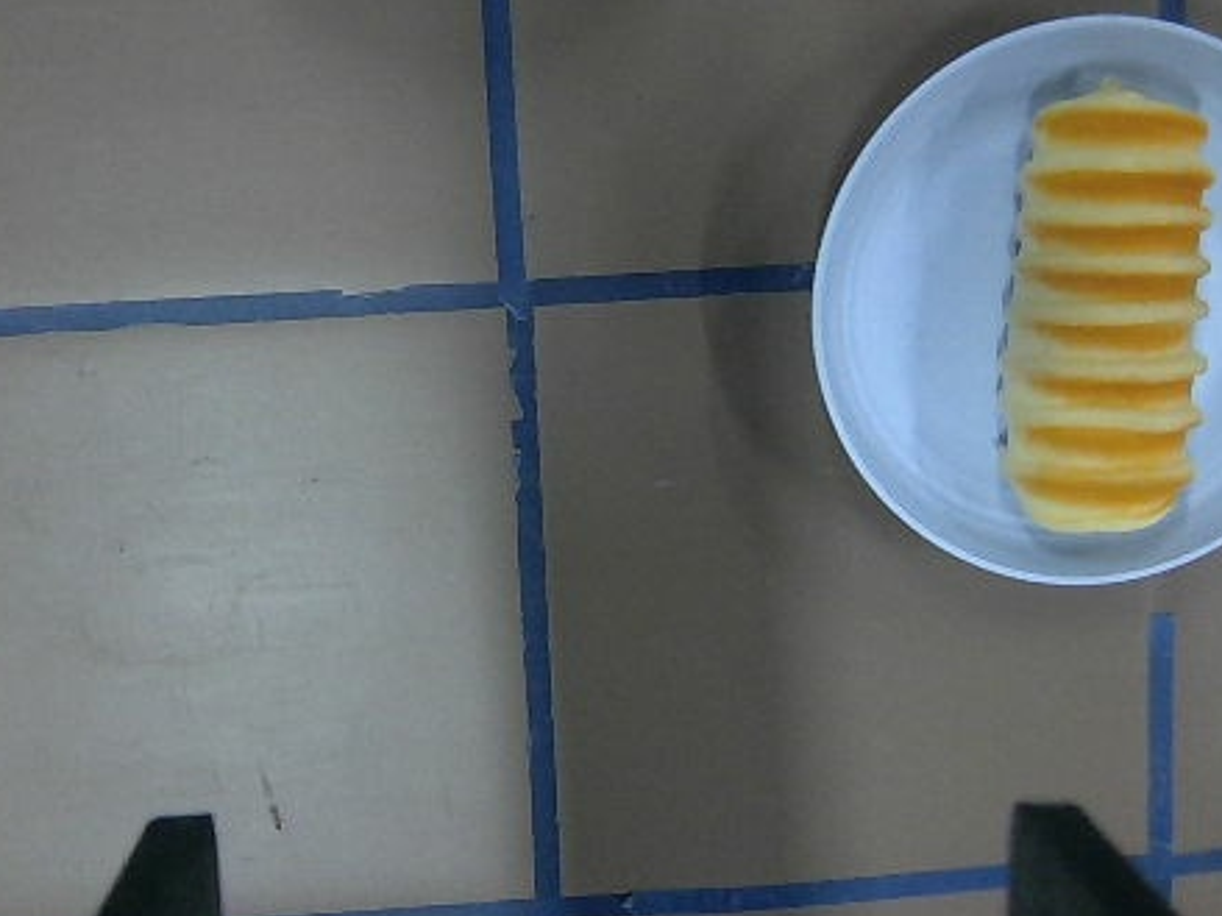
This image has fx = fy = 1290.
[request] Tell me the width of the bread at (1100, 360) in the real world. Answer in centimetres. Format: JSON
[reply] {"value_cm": 6.6}
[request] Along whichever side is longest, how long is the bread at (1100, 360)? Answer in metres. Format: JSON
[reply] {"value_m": 0.159}
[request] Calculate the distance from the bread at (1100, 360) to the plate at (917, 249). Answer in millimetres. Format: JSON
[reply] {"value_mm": 74}
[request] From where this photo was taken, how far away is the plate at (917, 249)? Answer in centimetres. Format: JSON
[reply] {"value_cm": 47.2}
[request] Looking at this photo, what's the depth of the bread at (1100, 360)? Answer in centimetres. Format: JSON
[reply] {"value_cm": 45.0}
